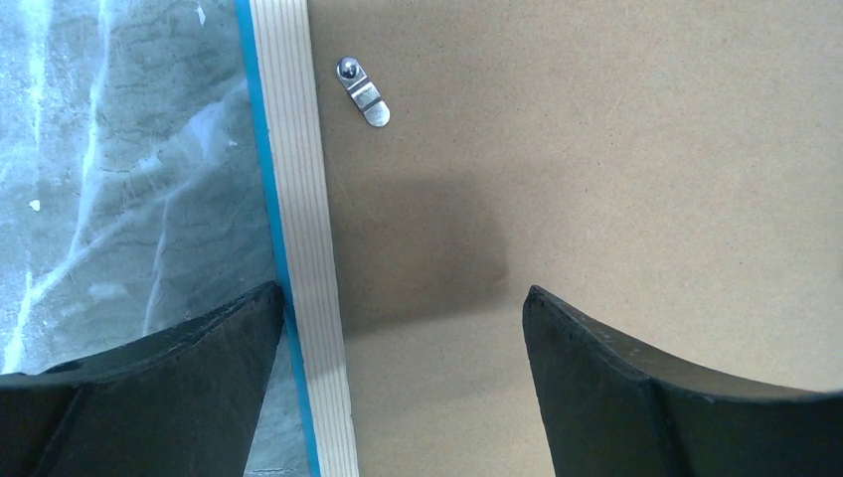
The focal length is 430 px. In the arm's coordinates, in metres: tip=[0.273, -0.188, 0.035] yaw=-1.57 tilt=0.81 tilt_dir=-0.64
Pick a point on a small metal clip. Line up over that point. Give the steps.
Small metal clip: pixel (364, 93)
Going straight down, the gripper lands at: (380, 276)
Gap right in the image ≈ -0.004 m
Gap up in the image ≈ 0.066 m
Image right, in the arm's axes = (cos(yaw), sin(yaw)) = (cos(-1.57), sin(-1.57)) = (0.001, -1.000)
Image up, in the arm's axes = (-sin(yaw), cos(yaw)) = (1.000, 0.001)
Move = gap right · image right + gap up · image up = -0.004 · (0.001, -1.000) + 0.066 · (1.000, 0.001) = (0.066, 0.004) m
Target = tip + move = (0.273, -0.188) + (0.066, 0.004) = (0.339, -0.184) m
Length of the move = √(0.066² + 0.004²) = 0.066 m
Lined up before moving (within 0.02 m)? 0.066 ≥ 0.02, so no
